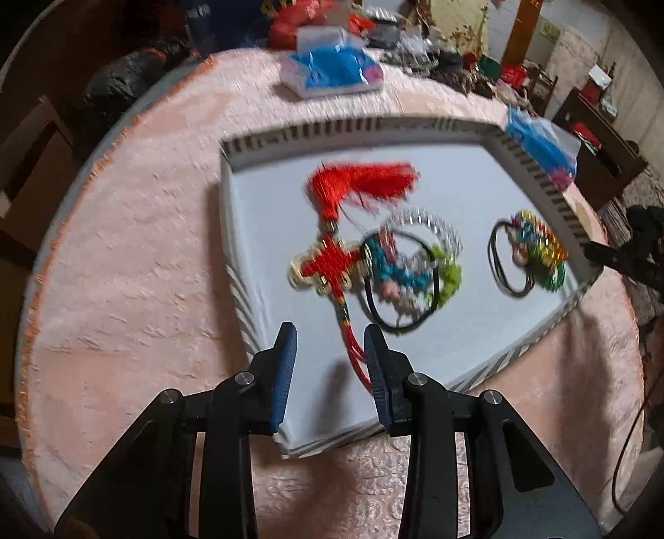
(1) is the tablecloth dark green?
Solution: No, it's pale pink.
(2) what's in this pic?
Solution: A black two-fingered gripper is over a shallow white tray holding a red knotted tassel ornament and some colorful bracelets or hair ties, on a cloth-covered table.
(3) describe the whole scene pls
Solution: A round table with a pale pink cloth holds a shallow white box with striped edges, containing a red tasseled knot ornament and several colorful beaded or coiled bands. Black gripper jaws reach in from the bottom of the frame. Behind the box are plastic-wrapped packs with blue on them, and the room around the table looks cluttered.
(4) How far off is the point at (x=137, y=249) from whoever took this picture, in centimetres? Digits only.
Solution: 17.0
